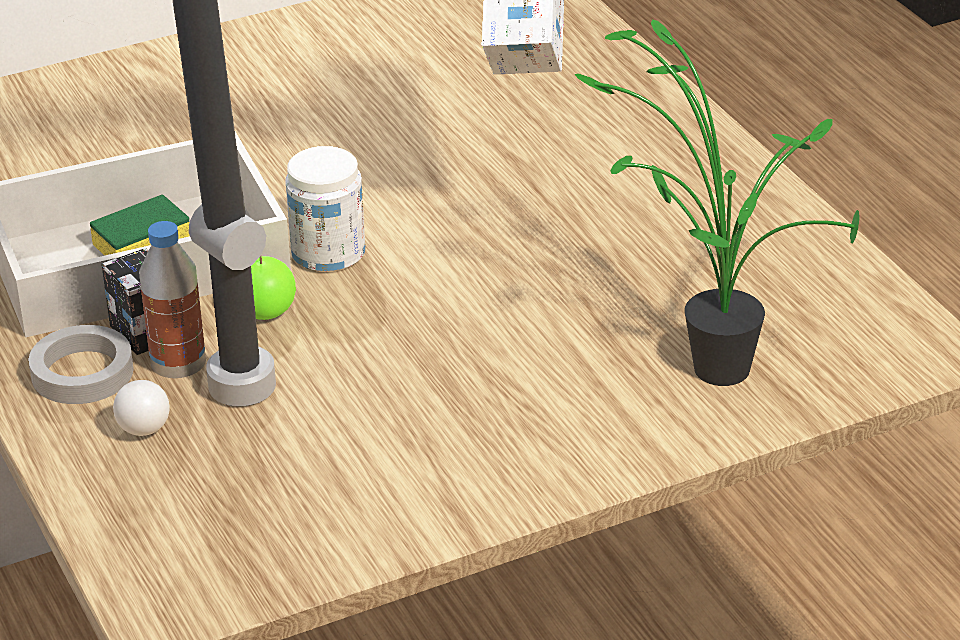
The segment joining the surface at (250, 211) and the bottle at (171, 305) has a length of 31 centimeters.
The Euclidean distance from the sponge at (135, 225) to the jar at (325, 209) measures 23 centimeters.
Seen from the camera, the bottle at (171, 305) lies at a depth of 252 centimeters.
